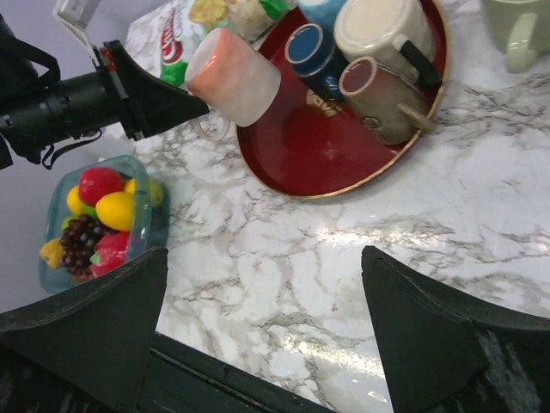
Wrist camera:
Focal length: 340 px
### Against the pink mug at <228, 73>, is the dark blue mug at <318, 62> positioned right or left in this shot?
A. right
B. left
A

### Lateral avoidance of the white mug at <367, 27>: which direction should the gripper move?
A. left
B. right
A

### Should the robot move its gripper left or right to line up with the brown mug at <392, 107>?
A. right
B. left
A

### Is the gripper to the left or right of the red tray at <308, 148> in the image?
A. left
B. right
A

### To reach the red tray at <308, 148> in this image, which way should the dark blue mug at <318, 62> go vertically?
A. down
B. up
A

### If the gripper moves 0.38 metres straight forward, do its fingertips overshoot the position level with the red tray at <308, 148>?
A. Yes
B. No
A

